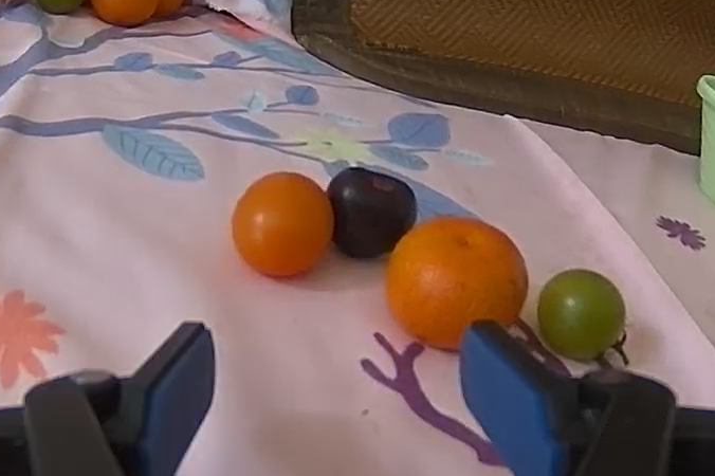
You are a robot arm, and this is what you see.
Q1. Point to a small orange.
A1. <283, 223>

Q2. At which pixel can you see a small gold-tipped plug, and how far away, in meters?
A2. small gold-tipped plug not visible

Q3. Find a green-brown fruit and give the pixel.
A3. <582, 313>

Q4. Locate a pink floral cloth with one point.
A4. <120, 329>

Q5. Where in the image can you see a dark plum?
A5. <370, 213>

